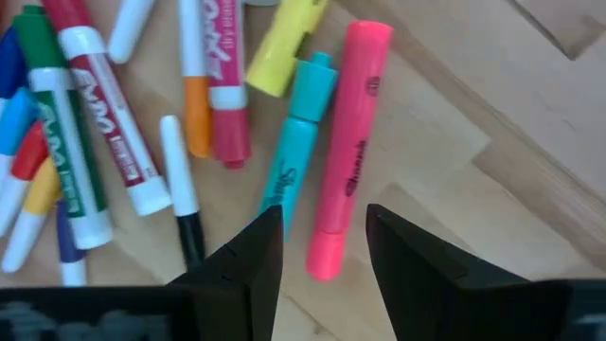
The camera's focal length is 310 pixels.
> What is the distance between the camera and the pink highlighter? Tell me briefly.
Roughly 13.6 cm from the viewpoint.
> To point the jaws dead-on at the teal marker, how much should they move horizontally and vertically in the tool frame? Tell me briefly.
About 1.3 cm left and 1.1 cm up.
> How far do I shift left or right to line up with the pink highlighter? Tell me briefly.
0.9 cm right, more or less.
> How far should the end effector advance along its axis to be level with the teal marker? Tell me briefly.
Estimated 4.0 cm.
